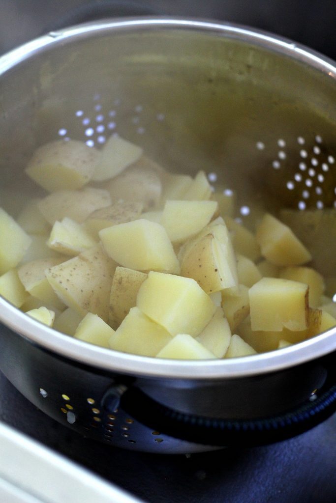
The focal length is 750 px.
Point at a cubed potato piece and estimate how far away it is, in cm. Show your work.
Position in the image: (140, 246)
Edge pixels: (99, 232), (177, 261)
Span in the image = √((177 - 99)² + (261 - 232)²) = 83 px
True span ≈ 4.7 cm
Depth = focal length × true span / span in the image = 750 × 4.7 / 83 = 42.5 cm
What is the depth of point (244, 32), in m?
0.446
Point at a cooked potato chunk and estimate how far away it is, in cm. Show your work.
Position in the image: (63, 165)
Edge pixels: (25, 171), (99, 158)
Span in the image = √((99 - 25)² + (171 - 158)²) = 75 px
True span ≈ 4.6 cm
Depth = focal length × true span / span in the image = 750 × 4.6 / 75 = 46.0 cm
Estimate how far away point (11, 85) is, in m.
0.429
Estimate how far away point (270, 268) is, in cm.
48.3
